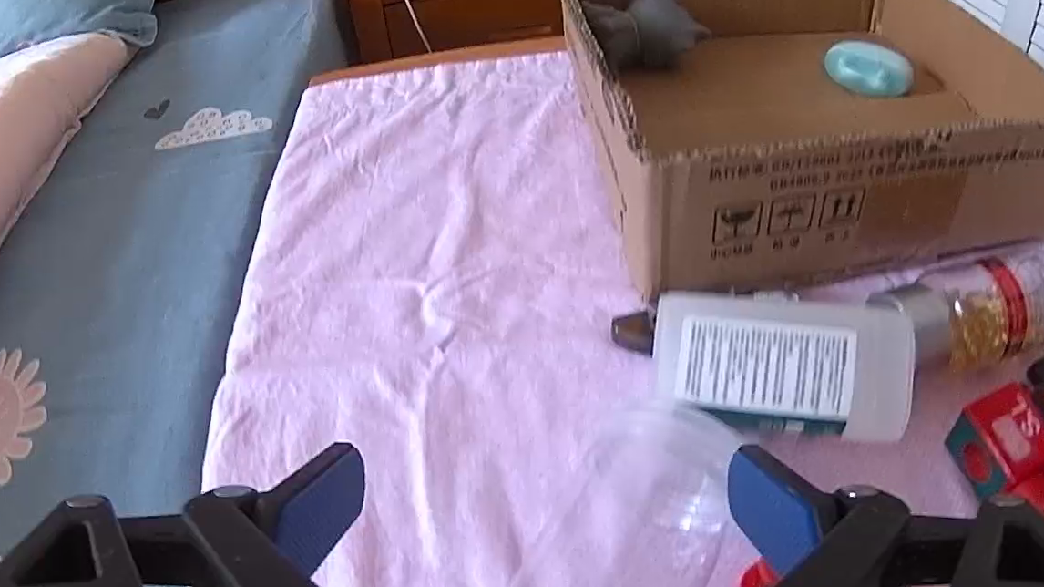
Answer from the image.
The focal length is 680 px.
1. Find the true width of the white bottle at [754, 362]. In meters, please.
Somewhere near 0.039 meters.
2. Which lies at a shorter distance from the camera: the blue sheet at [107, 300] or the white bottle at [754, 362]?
Closer: the white bottle
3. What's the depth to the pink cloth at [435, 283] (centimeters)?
Looks like 31.3 centimeters.
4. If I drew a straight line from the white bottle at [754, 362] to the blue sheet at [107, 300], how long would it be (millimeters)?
About 472 millimeters, straight-line.
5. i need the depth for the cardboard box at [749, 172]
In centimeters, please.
Around 24.5 centimeters.
